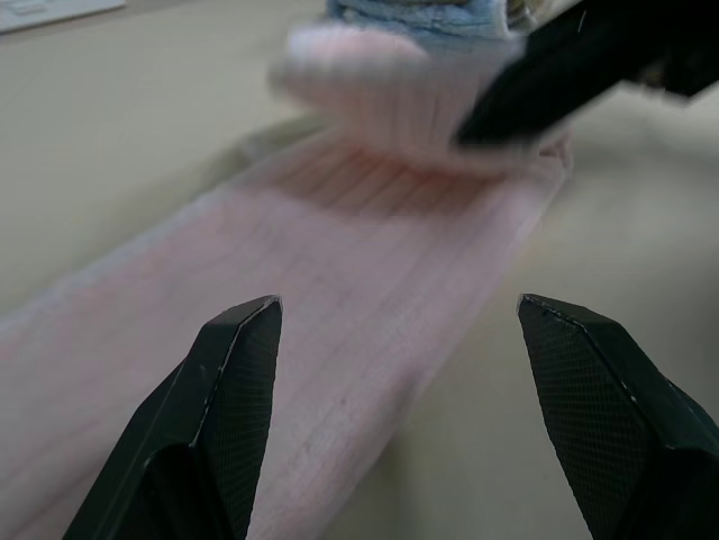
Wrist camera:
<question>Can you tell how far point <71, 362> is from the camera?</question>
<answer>5.2 in or so.</answer>
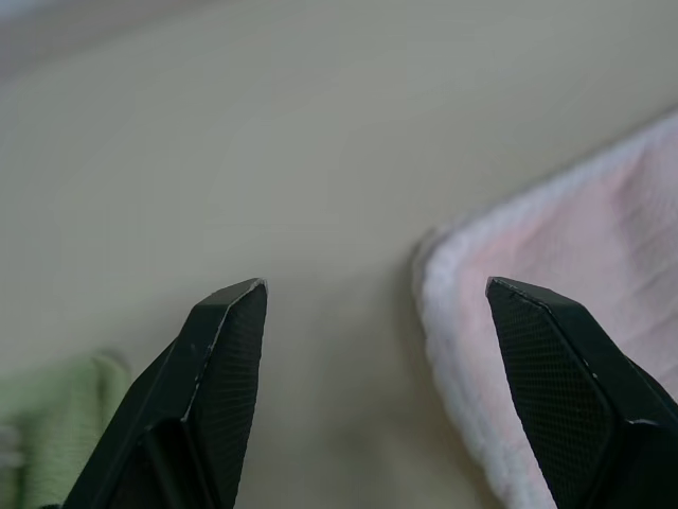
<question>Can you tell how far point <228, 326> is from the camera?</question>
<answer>3.0 in or so.</answer>
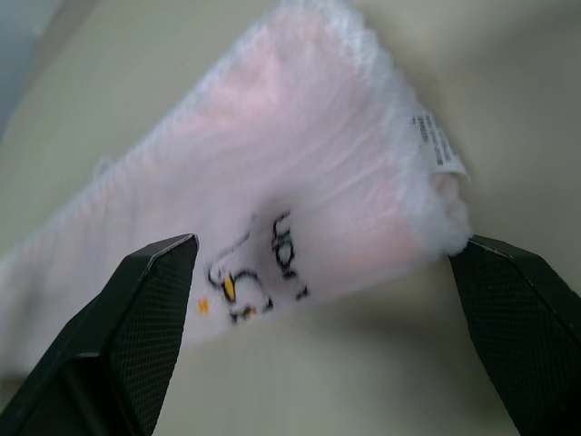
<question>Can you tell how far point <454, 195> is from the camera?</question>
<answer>3.3 in or so.</answer>
